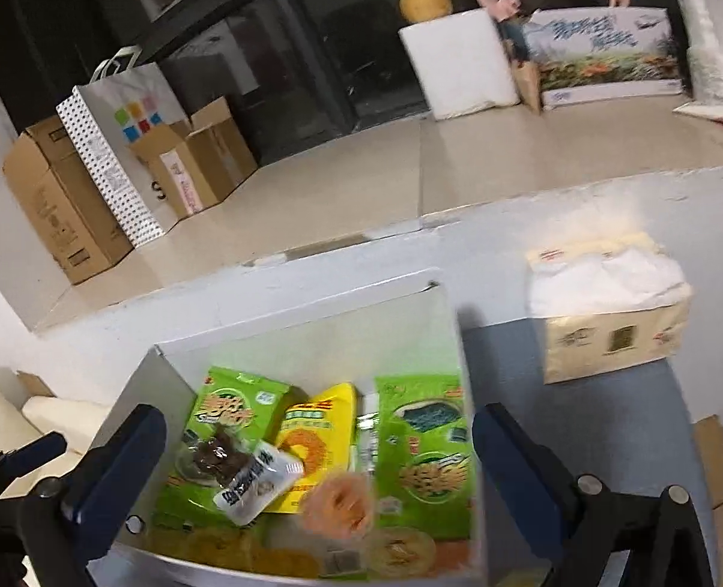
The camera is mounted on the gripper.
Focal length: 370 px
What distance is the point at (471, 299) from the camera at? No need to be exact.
36 centimetres

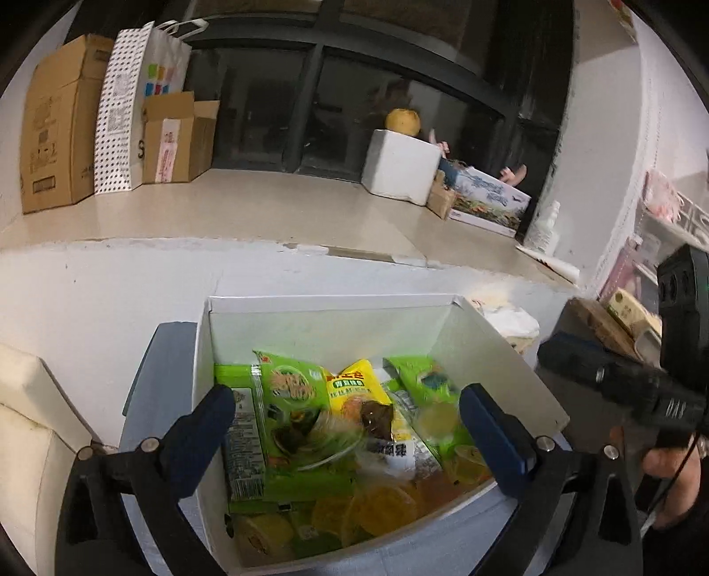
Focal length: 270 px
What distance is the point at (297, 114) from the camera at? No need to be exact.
63 centimetres

